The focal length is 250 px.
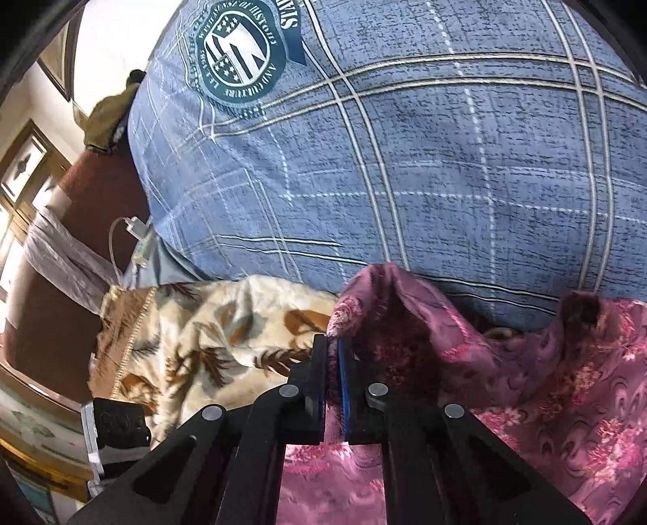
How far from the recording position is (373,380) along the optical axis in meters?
0.08

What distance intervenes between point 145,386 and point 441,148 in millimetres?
556

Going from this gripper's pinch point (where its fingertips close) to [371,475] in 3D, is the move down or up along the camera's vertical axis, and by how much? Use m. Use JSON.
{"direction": "down", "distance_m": 0.069}

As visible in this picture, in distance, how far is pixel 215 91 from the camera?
0.525 ft

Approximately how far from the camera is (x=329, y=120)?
0.435 feet

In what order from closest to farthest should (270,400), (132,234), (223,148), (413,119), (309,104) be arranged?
(270,400) < (413,119) < (309,104) < (223,148) < (132,234)

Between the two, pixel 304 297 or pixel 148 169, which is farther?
pixel 148 169

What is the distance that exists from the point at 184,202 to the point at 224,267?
0.12 metres

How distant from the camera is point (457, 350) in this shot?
0.383 feet

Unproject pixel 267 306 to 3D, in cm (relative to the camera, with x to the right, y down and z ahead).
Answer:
(-7.6, 3.7, 30.6)

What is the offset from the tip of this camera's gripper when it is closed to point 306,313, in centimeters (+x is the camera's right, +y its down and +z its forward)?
(-2.5, 0.3, 14.1)

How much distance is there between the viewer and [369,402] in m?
0.07

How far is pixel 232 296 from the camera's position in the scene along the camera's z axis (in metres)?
0.35

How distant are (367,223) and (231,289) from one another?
273 millimetres

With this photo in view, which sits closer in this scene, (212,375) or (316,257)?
(316,257)

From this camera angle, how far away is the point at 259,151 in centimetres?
18.1

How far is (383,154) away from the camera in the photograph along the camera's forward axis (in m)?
0.13

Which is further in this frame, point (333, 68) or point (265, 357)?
point (265, 357)

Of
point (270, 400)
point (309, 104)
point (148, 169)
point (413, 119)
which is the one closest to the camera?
point (270, 400)

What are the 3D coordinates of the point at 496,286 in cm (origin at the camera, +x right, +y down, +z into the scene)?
(10.6, 0.7, 13.2)

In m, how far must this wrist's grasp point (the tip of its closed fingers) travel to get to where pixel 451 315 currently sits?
0.07

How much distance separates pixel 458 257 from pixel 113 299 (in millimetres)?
661

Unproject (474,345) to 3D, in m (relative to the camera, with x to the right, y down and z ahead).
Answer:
(0.078, 0.037, 0.113)

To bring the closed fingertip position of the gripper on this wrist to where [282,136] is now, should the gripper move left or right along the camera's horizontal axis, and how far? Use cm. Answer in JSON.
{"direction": "left", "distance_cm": 3.5}

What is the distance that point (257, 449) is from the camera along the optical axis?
50 mm

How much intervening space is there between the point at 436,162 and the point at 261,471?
146mm
